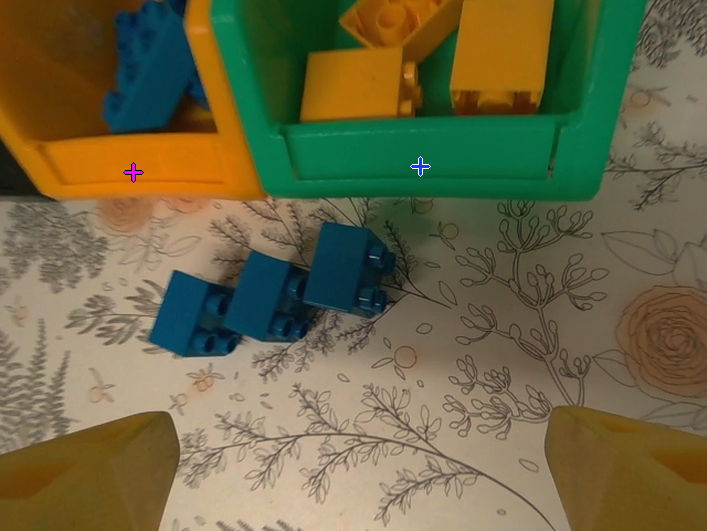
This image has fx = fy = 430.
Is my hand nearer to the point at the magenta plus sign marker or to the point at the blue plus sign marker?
point at the blue plus sign marker
